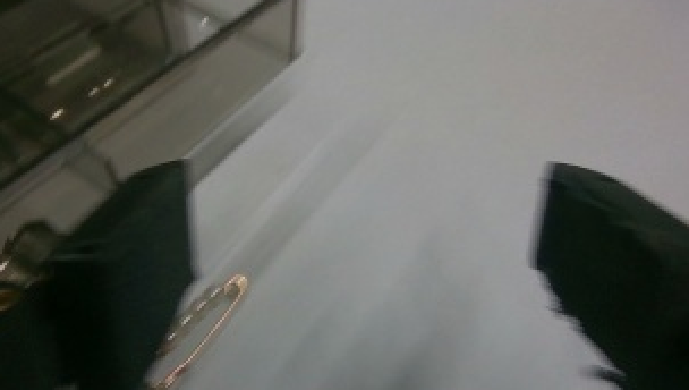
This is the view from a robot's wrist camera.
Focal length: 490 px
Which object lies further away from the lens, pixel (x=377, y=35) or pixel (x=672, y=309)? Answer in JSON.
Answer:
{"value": "pixel (x=377, y=35)"}
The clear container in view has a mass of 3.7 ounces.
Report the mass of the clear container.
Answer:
The clear container has a mass of 3.7 ounces.
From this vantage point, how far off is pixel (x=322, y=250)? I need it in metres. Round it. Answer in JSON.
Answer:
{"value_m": 0.16}
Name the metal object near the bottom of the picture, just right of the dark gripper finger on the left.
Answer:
A safety pin
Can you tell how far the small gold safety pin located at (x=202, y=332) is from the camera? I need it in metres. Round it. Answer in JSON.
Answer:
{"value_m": 0.14}
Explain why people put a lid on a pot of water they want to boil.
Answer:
A lid traps the heat so the water boils faster.
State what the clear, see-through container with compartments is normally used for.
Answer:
Storing and sorting small items
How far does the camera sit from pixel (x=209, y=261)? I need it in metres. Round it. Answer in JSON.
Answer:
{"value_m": 0.15}
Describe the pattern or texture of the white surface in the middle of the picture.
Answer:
Plain and smooth, with soft shadows
